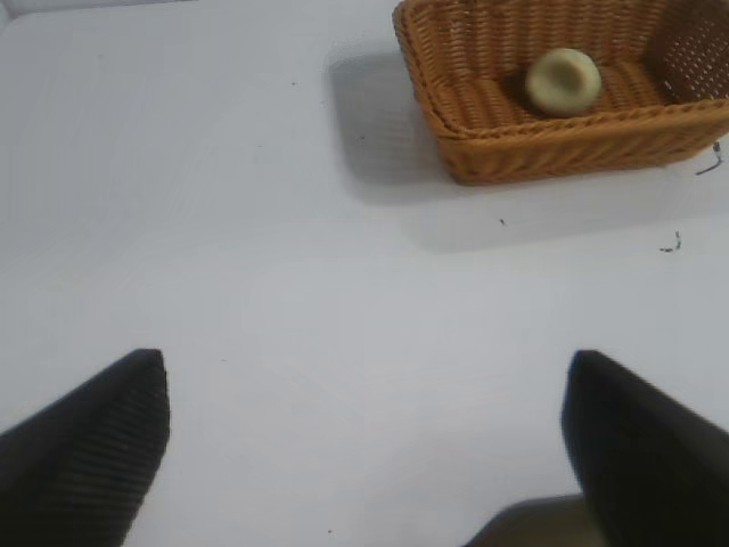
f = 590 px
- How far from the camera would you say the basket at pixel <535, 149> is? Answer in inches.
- It's roughly 16.0 in from the lens.
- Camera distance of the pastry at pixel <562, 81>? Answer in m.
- Estimated at 0.480 m.
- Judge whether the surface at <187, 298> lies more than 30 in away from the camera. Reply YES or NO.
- NO
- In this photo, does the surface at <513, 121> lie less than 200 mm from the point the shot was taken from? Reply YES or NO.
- NO
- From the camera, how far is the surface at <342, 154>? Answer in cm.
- The depth is 48.8 cm.
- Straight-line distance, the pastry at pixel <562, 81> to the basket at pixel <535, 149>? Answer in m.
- I'd say 0.110 m.
